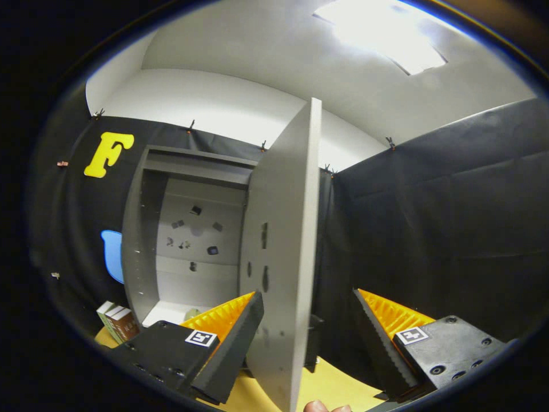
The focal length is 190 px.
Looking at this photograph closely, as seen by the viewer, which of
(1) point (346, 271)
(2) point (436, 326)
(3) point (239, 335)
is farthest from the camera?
(1) point (346, 271)

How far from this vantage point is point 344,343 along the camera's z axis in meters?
0.81

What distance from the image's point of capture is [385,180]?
890 millimetres

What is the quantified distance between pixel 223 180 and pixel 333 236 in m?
0.93

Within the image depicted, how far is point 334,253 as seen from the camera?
1.16 metres

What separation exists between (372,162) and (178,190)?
3.509ft

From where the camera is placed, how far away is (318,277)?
1.22 meters

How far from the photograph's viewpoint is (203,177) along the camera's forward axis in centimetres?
55.3

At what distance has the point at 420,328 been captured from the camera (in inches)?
1.97

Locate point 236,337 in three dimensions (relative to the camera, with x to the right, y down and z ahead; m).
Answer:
(-0.026, 0.081, 0.077)

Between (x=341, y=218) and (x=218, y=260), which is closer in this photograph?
(x=218, y=260)

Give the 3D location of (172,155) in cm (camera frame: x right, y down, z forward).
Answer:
(-32.2, -17.7, 50.5)

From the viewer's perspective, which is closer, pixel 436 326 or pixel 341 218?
pixel 436 326

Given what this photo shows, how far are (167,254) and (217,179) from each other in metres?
0.43

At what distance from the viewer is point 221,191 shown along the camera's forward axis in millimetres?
807

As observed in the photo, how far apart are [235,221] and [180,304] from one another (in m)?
0.50

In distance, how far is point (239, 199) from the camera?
2.717 ft
